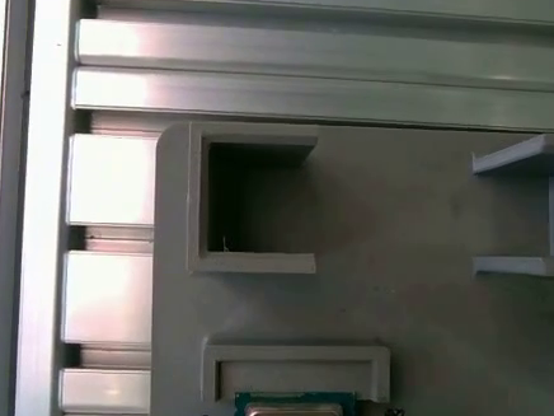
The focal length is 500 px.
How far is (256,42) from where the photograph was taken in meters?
0.176

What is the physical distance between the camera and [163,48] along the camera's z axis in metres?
0.174

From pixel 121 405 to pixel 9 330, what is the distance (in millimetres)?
45

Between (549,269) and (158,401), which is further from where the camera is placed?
(158,401)

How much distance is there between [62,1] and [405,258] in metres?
0.145

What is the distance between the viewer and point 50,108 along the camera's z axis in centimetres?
16.9

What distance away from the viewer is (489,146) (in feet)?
0.572

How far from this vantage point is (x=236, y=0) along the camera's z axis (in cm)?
17.6

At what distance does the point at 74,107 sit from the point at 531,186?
6.26 inches

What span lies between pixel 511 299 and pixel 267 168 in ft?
0.307

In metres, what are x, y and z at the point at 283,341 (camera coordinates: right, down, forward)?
(0.002, 0.044, 0.162)

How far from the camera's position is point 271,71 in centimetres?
17.6

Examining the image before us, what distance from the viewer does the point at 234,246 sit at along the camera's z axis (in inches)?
6.43

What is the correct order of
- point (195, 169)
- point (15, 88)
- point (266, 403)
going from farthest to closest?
point (15, 88) > point (266, 403) > point (195, 169)

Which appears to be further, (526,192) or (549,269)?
(526,192)

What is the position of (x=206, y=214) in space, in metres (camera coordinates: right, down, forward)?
(-0.018, 0.002, 0.128)

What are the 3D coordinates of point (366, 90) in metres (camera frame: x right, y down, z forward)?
(0.031, -0.041, 0.178)

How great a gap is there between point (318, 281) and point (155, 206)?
5.9 centimetres

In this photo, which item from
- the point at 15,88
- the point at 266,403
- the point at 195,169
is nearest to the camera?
the point at 195,169

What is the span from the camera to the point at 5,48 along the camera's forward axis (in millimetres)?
169

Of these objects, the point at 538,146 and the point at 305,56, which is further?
the point at 305,56

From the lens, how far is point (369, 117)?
6.97 inches

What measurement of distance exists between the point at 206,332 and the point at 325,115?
3.30 inches
